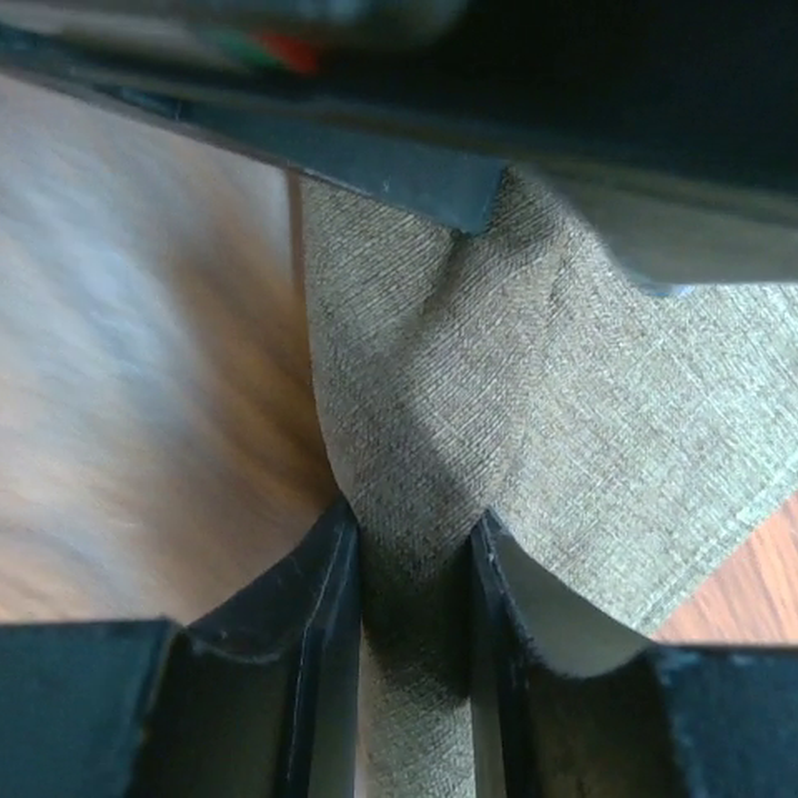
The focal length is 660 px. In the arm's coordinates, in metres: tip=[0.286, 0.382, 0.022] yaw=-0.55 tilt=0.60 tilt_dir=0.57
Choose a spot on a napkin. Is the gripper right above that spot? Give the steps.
Napkin: at (576, 416)
Spot straight below the gripper: (416, 488)
Error right in the picture ≈ 0.042 m
Error up in the picture ≈ 0.012 m
Picture right, in the arm's axes = (cos(yaw), sin(yaw)) = (cos(-0.55), sin(-0.55)) = (0.853, -0.523)
Picture up, in the arm's axes = (-sin(yaw), cos(yaw)) = (0.523, 0.853)
Move = error right × picture right + error up × picture up = 0.042 × (0.853, -0.523) + 0.012 × (0.523, 0.853) = (0.042, -0.012) m
Goal = tip + move = (0.286, 0.382) + (0.042, -0.012) = (0.328, 0.370) m
Length of the move = √(0.042² + (-0.012)²) = 0.044 m
Lined up (within 0.02 m)? 0.044 ≥ 0.02, so no
